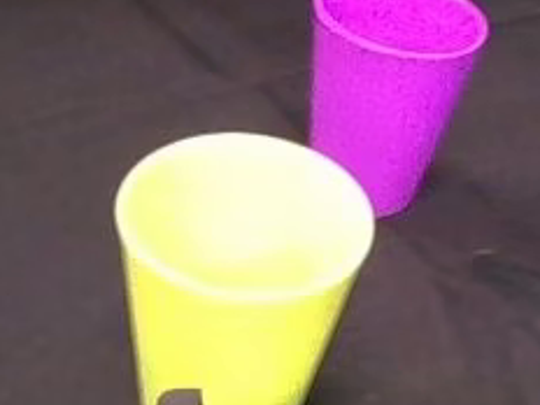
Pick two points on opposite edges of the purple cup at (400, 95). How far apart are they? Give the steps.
Physical span: about 5.5 cm
Endpoints: (315, 57), (450, 118)
Span in pixels = sqrt((450 - 315)^2 + (118 - 57)^2) = 148 px
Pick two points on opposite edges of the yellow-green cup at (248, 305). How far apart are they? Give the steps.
Physical span: about 5.4 cm
Endpoints: (124, 252), (327, 339)
Span in pixels = sqrt((327 - 124)^2 + (339 - 252)^2) = 221 px
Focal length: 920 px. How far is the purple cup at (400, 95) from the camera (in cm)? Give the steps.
Distance from the camera = focal length * physical span / span in pixels = 920 * 5.5 / 148 = 34.2 cm
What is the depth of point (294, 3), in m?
0.50
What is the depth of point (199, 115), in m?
0.40
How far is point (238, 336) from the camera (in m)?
0.21
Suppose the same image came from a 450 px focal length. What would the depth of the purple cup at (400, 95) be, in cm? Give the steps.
Distance from the camera = focal length * physical span / span in pixels = 450 * 5.5 / 148 = 16.7 cm
